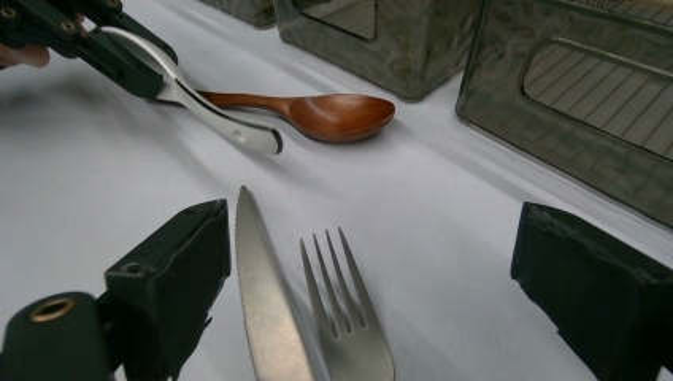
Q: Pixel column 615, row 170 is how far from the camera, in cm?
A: From the viewpoint of this photo, pixel column 615, row 170 is 15.6 centimeters away.
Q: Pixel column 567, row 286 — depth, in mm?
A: Pixel column 567, row 286 has a depth from the camera of 74 millimeters.
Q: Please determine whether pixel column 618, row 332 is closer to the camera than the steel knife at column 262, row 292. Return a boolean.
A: true
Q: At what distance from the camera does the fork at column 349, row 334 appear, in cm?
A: The range from the camera to the fork at column 349, row 334 is 13.2 centimeters.
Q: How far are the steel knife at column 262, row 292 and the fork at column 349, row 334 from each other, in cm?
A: The steel knife at column 262, row 292 and the fork at column 349, row 334 sit about 4.1 centimeters from each other.
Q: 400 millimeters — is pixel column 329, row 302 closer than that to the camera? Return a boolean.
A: true
